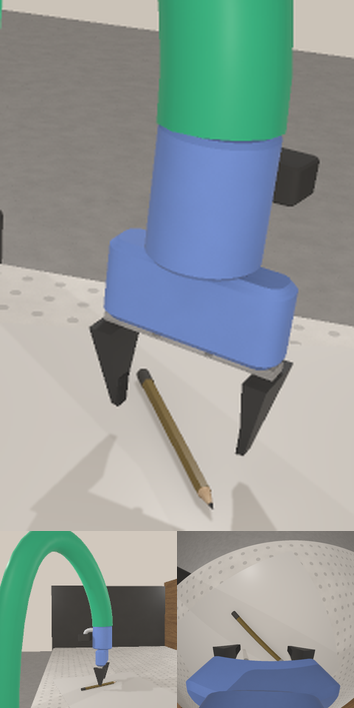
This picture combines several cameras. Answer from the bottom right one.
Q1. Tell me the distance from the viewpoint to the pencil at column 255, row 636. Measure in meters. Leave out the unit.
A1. 0.15

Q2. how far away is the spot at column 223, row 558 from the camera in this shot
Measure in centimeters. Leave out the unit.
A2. 15

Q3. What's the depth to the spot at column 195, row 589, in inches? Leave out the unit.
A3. 6

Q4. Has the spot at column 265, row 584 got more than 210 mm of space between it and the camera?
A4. Nope.

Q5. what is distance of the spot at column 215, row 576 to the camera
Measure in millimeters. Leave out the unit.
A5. 150

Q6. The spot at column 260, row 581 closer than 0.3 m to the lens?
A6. Yep.

